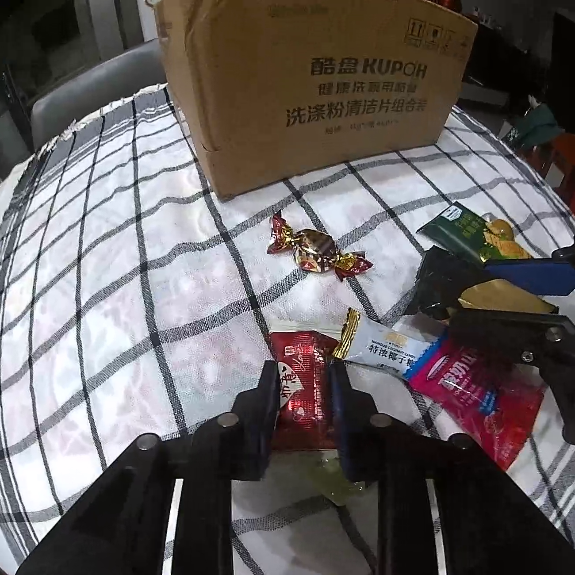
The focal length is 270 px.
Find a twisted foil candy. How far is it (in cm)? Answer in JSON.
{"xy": [315, 250], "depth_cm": 14.2}
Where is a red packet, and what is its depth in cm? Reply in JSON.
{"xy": [303, 428], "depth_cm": 9.7}
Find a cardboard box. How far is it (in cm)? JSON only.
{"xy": [281, 88], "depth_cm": 11.9}
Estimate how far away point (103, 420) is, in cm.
11.0
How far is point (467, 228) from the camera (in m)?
0.156
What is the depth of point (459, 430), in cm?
11.4
